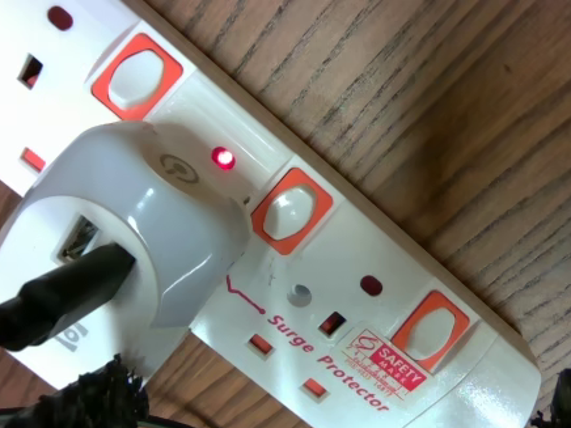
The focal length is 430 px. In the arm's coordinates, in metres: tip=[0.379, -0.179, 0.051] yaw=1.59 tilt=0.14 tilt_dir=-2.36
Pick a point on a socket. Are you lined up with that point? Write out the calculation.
Socket: pixel (366, 326)
Going straight down, the gripper lands at: (358, 319)
Gap right in the image ≈ 0.002 m
Gap up in the image ≈ -0.002 m
Image right, in the arm's axes = (cos(yaw), sin(yaw)) = (cos(1.59), sin(1.59)) = (-0.019, 1.000)
Image up, in the arm's axes = (-sin(yaw), cos(yaw)) = (-1.000, -0.019)
Move = gap right × image right + gap up × image up = 0.002 × (-0.019, 1.000) + (-0.002) × (-1.000, -0.019) = (0.002, 0.002) m
Goal = tip + move = (0.379, -0.179) + (0.002, 0.002) = (0.381, -0.177) m
Distance to move = √(0.002² + 0.002²) = 0.003 m
Lined up (within 0.02 m)? 0.003 < 0.02, so yes
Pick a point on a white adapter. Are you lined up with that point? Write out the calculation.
White adapter: pixel (172, 216)
Going straight down, the gripper lands at: (358, 319)
Gap right in the image ≈ -0.036 m
Gap up in the image ≈ 0.039 m
Image right, in the arm's axes = (cos(yaw), sin(yaw)) = (cos(1.59), sin(1.59)) = (-0.019, 1.000)
Image up, in the arm's axes = (-sin(yaw), cos(yaw)) = (-1.000, -0.019)
Move = gap right × image right + gap up × image up = -0.036 × (-0.019, 1.000) + 0.039 × (-1.000, -0.019) = (-0.038, -0.037) m
Goal = tip + move = (0.379, -0.179) + (-0.038, -0.037) = (0.341, -0.216) m
Distance to move = √((-0.038)² + (-0.037)²) = 0.053 m
Lined up (within 0.02 m)? 0.053 ≥ 0.02, so no
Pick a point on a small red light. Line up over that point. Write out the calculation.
Small red light: pixel (223, 160)
Going straight down, the gripper lands at: (358, 319)
Gap right in the image ≈ -0.038 m
Gap up in the image ≈ 0.046 m
Image right, in the arm's axes = (cos(yaw), sin(yaw)) = (cos(1.59), sin(1.59)) = (-0.019, 1.000)
Image up, in the arm's axes = (-sin(yaw), cos(yaw)) = (-1.000, -0.019)
Move = gap right × image right + gap up × image up = -0.038 × (-0.019, 1.000) + 0.046 × (-1.000, -0.019) = (-0.045, -0.039) m
Goal = tip + move = (0.379, -0.179) + (-0.045, -0.039) = (0.334, -0.218) m
Distance to move = √((-0.045)² + (-0.039)²) = 0.060 m
Already lined up (within 0.02 m)? 0.060 ≥ 0.02, so no
